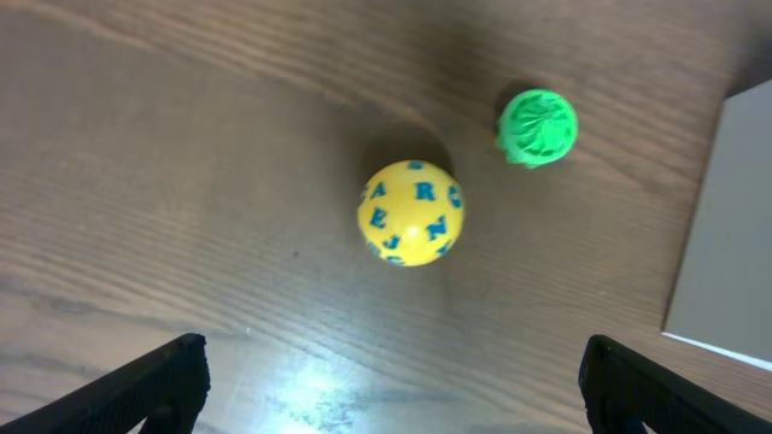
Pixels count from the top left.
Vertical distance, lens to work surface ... 283 mm
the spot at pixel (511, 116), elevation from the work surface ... 24 mm
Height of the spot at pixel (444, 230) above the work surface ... 57 mm
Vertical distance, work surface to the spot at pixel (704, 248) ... 19 mm
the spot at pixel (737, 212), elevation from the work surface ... 38 mm
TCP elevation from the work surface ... 185 mm
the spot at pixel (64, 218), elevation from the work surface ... 0 mm
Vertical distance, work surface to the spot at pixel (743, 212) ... 43 mm
